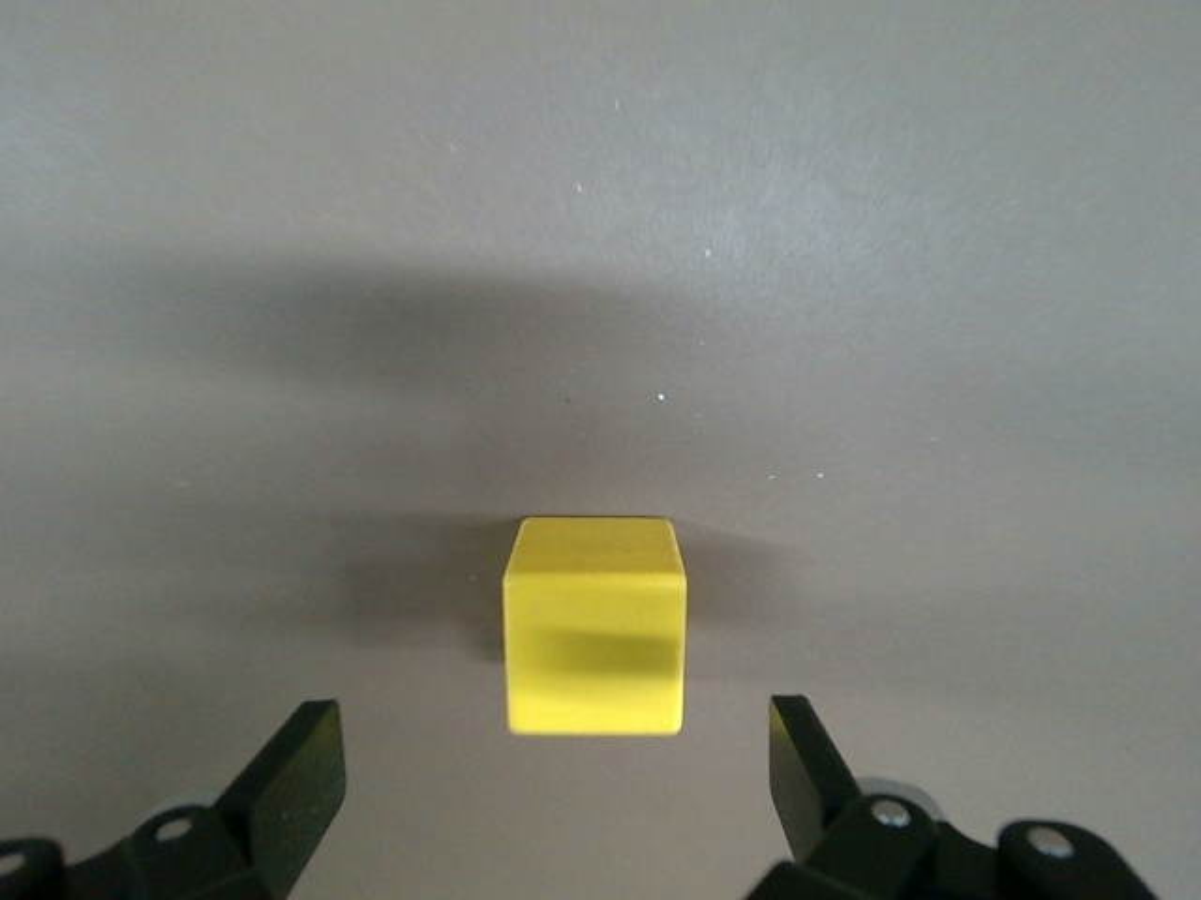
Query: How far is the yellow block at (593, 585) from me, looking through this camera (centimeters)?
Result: 19.7 cm
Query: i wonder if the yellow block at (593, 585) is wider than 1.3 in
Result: Yes
